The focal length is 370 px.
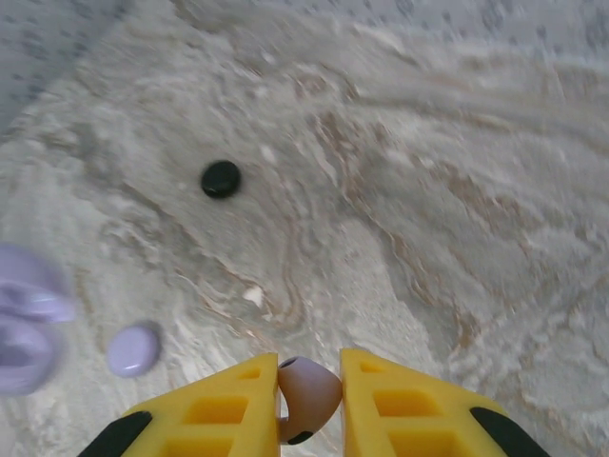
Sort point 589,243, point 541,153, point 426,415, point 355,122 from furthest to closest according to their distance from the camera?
point 355,122
point 541,153
point 589,243
point 426,415

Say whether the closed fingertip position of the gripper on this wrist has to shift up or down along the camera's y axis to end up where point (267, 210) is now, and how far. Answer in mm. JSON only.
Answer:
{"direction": "up", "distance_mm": 56}

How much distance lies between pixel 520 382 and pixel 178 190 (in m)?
0.41

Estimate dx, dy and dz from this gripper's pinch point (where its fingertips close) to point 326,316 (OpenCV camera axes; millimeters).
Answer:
(19, 48, 259)

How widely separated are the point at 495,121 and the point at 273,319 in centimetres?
32.8

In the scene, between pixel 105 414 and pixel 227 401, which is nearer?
pixel 227 401

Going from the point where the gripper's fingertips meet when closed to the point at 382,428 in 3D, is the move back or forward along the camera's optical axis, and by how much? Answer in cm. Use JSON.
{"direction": "back", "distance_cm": 3.5}

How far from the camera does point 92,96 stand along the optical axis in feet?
1.91

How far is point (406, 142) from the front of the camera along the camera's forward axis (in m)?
0.43

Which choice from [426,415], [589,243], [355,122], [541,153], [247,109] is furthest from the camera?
[247,109]

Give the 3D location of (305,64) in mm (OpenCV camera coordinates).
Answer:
(0, -232, 521)

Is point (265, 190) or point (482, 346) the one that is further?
point (265, 190)

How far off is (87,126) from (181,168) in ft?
0.65

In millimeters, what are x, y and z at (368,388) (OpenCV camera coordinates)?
(12, 31, 71)

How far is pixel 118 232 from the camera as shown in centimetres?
44.6

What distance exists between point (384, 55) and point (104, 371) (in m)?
0.51

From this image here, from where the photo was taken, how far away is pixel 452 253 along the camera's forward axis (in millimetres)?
357

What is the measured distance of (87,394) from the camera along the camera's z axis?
361 mm

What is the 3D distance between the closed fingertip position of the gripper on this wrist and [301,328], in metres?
0.27

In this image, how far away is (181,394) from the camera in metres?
0.07

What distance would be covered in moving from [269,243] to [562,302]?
0.28m

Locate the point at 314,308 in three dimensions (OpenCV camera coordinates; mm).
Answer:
(8, 77, 358)

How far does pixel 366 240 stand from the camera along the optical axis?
14.98 inches

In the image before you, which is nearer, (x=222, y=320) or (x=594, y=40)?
(x=222, y=320)

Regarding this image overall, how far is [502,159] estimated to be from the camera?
39.4cm

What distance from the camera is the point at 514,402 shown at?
292 mm

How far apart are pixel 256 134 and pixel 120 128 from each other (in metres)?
0.21
